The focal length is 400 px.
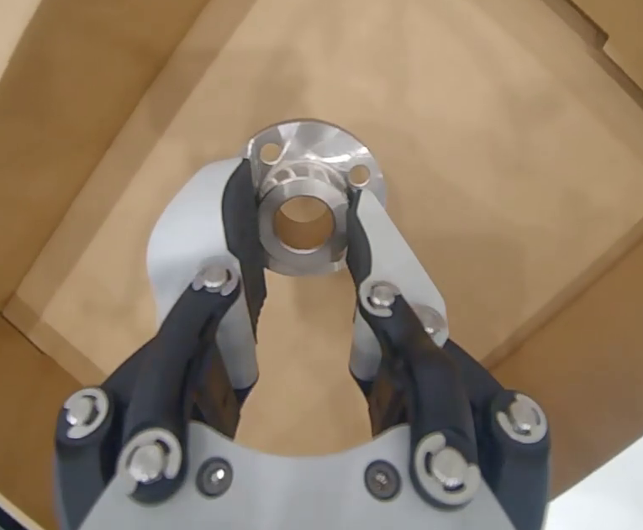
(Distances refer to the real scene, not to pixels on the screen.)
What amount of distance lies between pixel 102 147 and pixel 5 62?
0.061 m

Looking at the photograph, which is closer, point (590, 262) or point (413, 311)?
point (413, 311)

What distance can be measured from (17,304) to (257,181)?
157 millimetres

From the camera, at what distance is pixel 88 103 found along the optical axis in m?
0.131

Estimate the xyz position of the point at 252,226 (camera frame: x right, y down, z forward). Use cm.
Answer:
(-2.0, -1.1, 11.9)

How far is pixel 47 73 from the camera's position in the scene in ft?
0.353

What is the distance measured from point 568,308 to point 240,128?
15.9 centimetres

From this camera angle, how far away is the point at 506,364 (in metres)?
0.192

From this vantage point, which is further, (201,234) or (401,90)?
(401,90)

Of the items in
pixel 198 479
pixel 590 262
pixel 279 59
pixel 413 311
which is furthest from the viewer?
pixel 590 262

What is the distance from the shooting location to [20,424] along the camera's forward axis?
0.566ft

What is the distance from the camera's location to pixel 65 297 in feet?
0.634

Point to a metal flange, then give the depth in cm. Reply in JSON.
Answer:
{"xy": [306, 155], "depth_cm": 13.1}

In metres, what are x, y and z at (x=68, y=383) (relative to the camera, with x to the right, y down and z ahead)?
(-0.129, 0.061, 0.201)

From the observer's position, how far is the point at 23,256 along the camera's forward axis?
0.566ft

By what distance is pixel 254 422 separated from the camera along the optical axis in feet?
0.715

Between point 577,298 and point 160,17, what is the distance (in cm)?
20.2

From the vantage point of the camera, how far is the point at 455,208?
0.171 metres
